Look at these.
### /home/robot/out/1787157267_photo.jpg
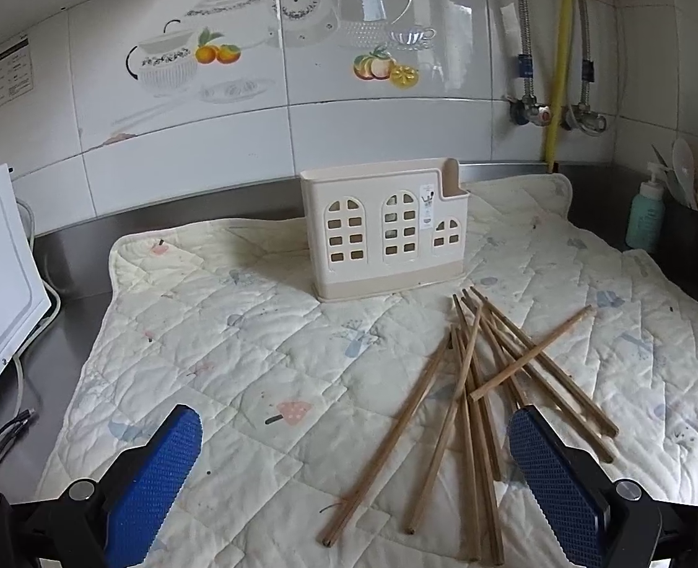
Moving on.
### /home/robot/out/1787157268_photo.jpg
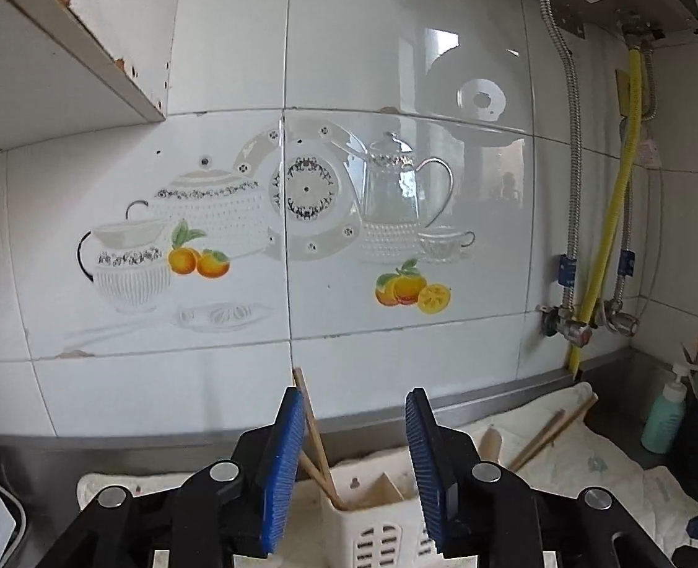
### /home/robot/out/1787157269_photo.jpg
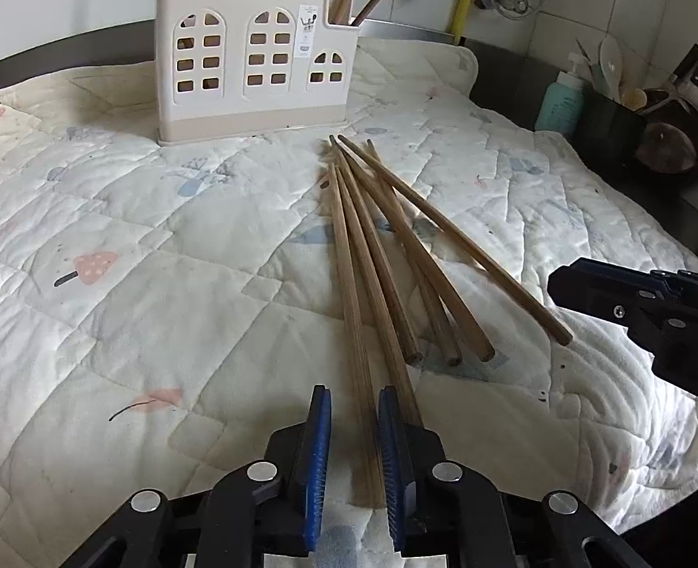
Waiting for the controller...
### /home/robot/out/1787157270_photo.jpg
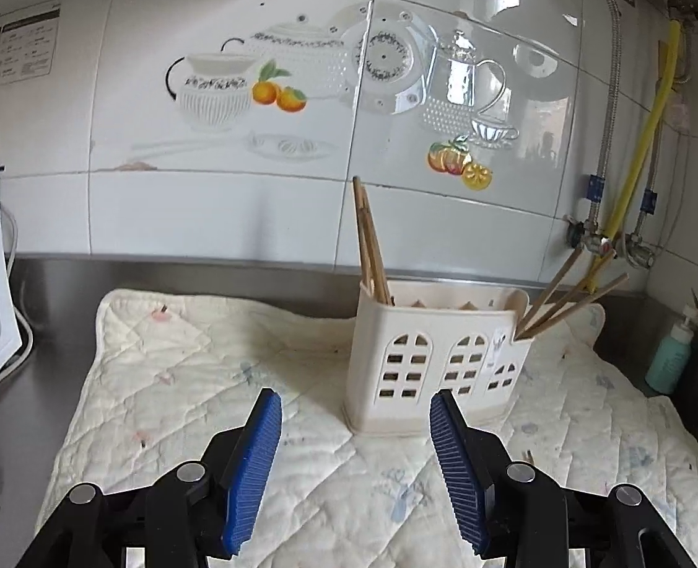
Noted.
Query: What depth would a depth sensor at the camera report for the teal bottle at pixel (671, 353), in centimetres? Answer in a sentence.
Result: Relative to the camera, the teal bottle at pixel (671, 353) sits at a depth of 47.8cm.
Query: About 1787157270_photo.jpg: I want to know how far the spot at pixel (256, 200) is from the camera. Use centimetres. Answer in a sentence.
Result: The depth of the spot at pixel (256, 200) is 44.7cm.
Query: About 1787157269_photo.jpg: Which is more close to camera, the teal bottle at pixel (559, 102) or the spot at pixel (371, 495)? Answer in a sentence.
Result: Of the teal bottle at pixel (559, 102) and the spot at pixel (371, 495), the shallower in depth is the spot at pixel (371, 495).
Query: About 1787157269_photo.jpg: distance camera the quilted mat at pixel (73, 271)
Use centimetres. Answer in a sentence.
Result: Looking through the camera, the quilted mat at pixel (73, 271) is about 16.6cm away.
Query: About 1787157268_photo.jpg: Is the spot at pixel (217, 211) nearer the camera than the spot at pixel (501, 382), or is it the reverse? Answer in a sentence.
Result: Comparing the spot at pixel (217, 211) and the spot at pixel (501, 382), the smaller distance from the camera belongs to the spot at pixel (217, 211).
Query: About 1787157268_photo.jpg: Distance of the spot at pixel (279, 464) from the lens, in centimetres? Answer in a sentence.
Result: Seen from the camera, the spot at pixel (279, 464) lies at a depth of 8.2cm.
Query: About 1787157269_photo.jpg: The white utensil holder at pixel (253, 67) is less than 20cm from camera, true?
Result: no
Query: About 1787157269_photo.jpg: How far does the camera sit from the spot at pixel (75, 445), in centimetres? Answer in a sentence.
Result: The distance between the lens and the spot at pixel (75, 445) is 10.3cm.
